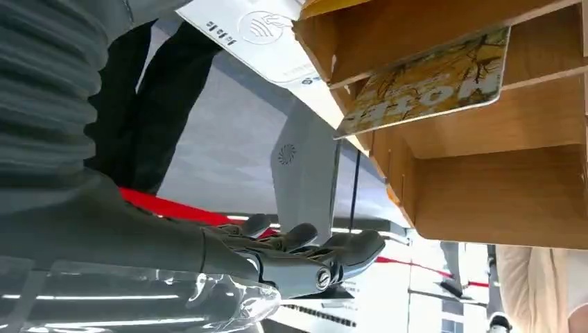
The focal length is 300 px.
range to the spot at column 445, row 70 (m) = 0.104
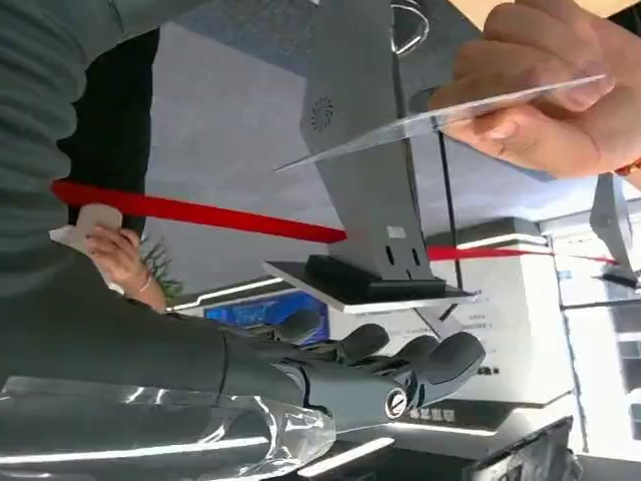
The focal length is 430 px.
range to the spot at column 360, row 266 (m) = 1.032
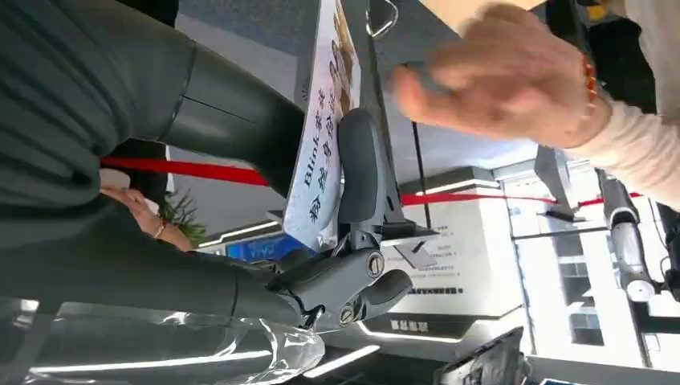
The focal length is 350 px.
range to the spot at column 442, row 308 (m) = 5.083
